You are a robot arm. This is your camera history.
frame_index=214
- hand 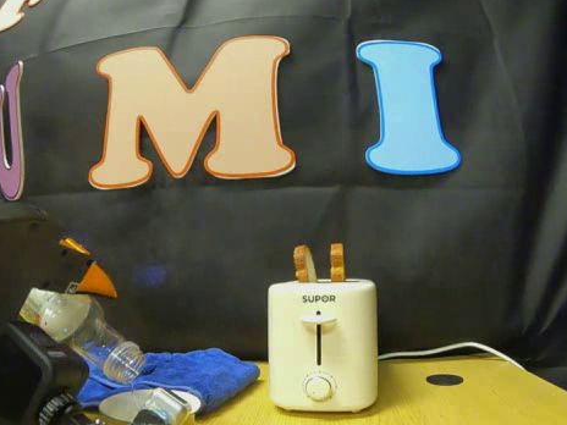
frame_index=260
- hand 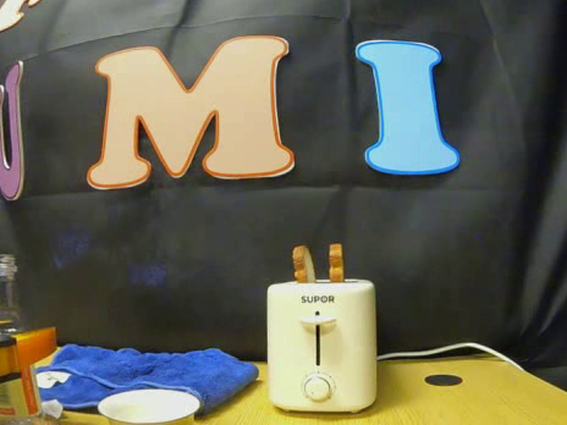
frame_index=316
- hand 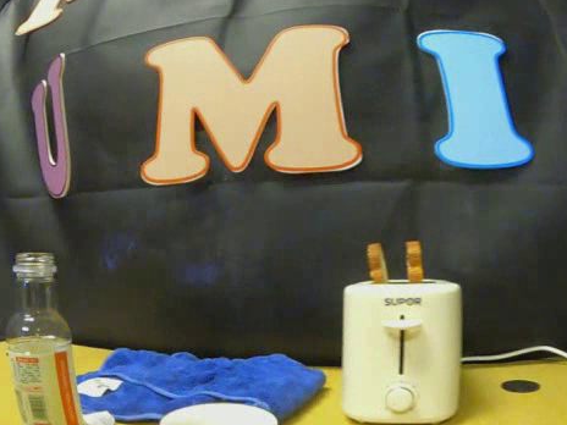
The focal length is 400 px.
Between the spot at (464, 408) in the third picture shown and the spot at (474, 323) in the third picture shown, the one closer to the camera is the spot at (464, 408) in the third picture shown.
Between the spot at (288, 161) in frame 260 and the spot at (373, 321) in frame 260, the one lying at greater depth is the spot at (288, 161) in frame 260.
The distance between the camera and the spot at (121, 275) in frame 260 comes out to 68 cm.
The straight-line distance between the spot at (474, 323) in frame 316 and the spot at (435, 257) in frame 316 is 14 cm.
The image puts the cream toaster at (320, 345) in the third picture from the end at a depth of 41 cm.
